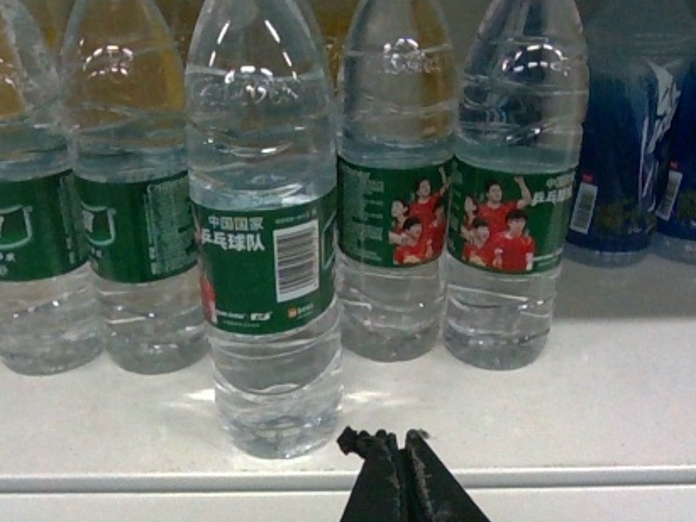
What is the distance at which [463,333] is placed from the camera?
1.258 ft

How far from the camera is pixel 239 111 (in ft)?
0.823

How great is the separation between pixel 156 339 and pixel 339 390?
0.108m

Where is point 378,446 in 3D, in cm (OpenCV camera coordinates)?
(0.4, 2.7, 9.6)

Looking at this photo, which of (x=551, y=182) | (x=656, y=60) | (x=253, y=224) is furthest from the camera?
(x=656, y=60)

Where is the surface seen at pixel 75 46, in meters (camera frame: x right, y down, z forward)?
(-0.127, -0.100, 0.317)

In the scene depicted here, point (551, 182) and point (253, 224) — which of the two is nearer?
point (253, 224)

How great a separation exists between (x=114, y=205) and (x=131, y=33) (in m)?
0.081

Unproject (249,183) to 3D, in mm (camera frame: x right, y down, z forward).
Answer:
(-37, -29, 257)

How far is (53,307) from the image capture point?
36.0cm

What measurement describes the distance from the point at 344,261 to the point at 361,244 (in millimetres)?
19

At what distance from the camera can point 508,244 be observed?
34.9 centimetres

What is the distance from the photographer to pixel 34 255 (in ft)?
1.125

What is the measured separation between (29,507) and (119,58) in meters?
0.211

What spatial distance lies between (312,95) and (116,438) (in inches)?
7.63

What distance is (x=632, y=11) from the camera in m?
0.451

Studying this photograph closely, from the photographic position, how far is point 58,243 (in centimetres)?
34.9

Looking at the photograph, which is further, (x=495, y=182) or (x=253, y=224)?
(x=495, y=182)

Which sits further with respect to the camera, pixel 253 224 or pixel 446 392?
pixel 446 392

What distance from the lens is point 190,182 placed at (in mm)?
267

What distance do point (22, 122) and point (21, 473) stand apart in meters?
0.165

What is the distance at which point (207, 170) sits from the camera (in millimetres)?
258

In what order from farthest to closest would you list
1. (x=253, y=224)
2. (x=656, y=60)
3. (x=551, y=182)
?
(x=656, y=60) → (x=551, y=182) → (x=253, y=224)
